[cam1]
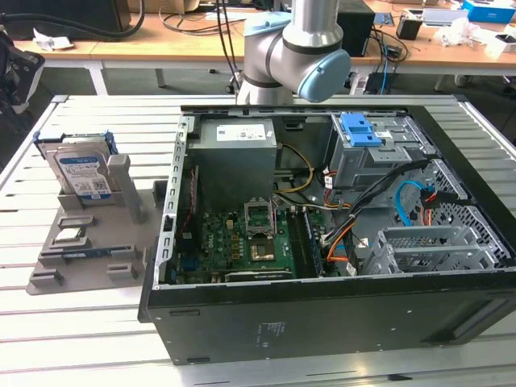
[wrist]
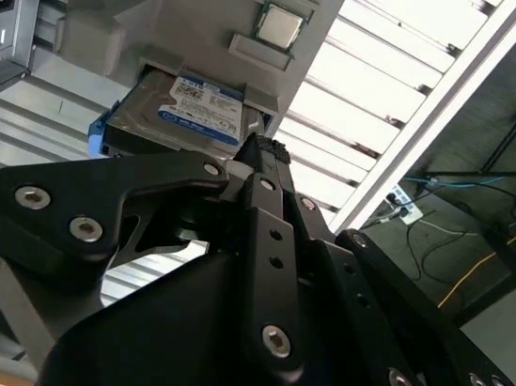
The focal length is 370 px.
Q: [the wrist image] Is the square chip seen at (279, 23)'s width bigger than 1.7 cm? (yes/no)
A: yes
